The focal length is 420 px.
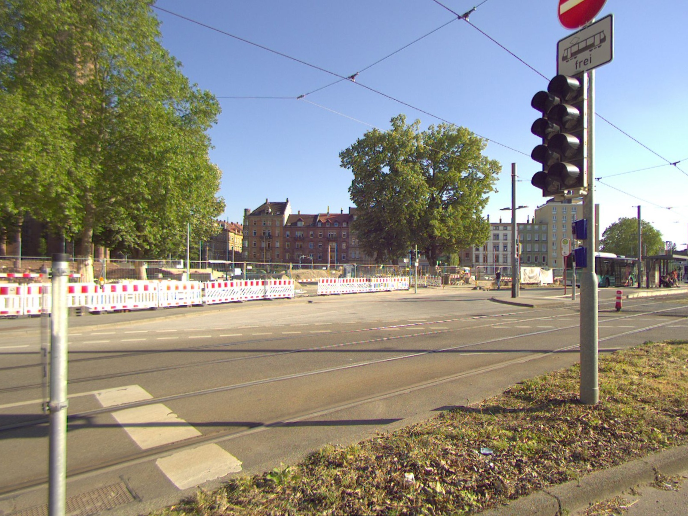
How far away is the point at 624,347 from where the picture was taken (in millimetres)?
7030

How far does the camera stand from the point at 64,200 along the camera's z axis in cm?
2449

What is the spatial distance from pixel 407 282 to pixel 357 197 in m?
22.7

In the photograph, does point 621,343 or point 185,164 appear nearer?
point 621,343

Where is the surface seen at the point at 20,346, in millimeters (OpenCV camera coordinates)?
(-6002, 1577, 8147)

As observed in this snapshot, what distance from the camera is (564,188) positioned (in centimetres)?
422

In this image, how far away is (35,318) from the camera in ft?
41.6

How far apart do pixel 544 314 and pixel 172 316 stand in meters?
12.1

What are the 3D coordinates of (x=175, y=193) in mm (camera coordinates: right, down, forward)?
(-12575, -4622, 32346)

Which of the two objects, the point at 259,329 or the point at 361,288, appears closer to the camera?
the point at 259,329

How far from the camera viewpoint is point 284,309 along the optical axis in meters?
16.3

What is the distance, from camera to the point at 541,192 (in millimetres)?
4513

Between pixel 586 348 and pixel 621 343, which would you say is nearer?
pixel 586 348

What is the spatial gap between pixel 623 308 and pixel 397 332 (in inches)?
466

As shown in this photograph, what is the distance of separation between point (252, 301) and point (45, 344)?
36.3 ft

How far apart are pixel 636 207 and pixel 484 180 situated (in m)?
22.4

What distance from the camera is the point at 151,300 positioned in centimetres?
1707

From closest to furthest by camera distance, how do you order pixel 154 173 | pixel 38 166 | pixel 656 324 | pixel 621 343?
pixel 621 343
pixel 656 324
pixel 38 166
pixel 154 173

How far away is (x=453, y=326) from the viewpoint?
10833 mm

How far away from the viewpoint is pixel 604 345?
8190mm

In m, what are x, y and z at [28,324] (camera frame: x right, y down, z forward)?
(-7.89, 1.60, 10.96)

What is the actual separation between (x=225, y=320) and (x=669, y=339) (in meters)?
10.8

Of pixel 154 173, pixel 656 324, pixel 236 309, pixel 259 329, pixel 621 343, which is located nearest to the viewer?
pixel 621 343
